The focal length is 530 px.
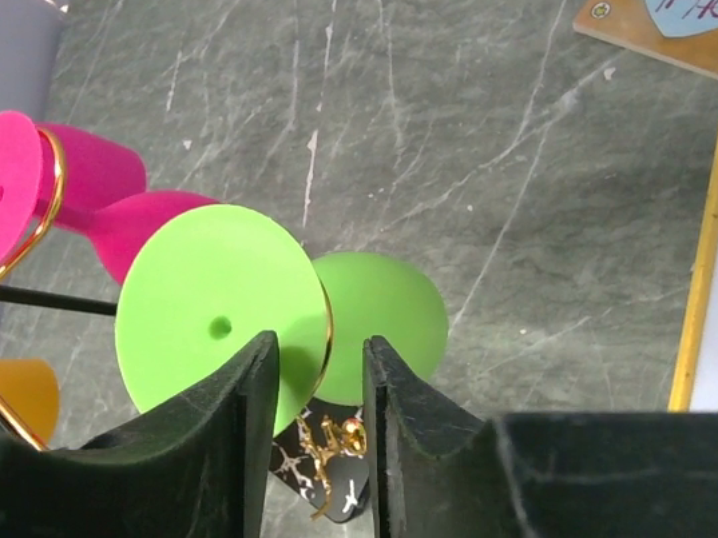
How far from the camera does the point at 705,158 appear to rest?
0.36m

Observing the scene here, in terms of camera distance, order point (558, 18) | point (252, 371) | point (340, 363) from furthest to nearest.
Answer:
point (558, 18) > point (340, 363) > point (252, 371)

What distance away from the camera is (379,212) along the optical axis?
471 mm

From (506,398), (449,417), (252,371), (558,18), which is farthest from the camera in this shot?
(558,18)

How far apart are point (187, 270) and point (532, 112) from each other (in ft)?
1.14

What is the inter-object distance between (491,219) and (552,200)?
4.8 cm

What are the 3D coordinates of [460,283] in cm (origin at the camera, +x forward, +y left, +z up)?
(42.3, -8.1, -1.2)

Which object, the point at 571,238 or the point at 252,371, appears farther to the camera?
the point at 571,238

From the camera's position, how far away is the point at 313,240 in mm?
498

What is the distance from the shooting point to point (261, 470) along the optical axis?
121 mm

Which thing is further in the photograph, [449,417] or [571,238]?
[571,238]

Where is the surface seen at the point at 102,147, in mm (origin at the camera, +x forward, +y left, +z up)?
(400, 198, 94)

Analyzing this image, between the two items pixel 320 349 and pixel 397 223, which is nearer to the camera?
pixel 320 349

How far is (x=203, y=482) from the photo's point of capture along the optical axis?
0.241ft

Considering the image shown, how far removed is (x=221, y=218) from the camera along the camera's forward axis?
15.9 cm

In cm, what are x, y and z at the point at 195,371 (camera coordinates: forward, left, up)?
(15.8, 5.0, -3.1)

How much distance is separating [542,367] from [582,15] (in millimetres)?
272

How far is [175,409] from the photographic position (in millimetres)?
90

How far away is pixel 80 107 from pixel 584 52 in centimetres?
65.3

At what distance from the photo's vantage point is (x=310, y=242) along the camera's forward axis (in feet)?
1.64

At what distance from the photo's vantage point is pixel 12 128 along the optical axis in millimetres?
227

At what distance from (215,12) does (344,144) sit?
0.28 m

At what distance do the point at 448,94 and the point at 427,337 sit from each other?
288mm
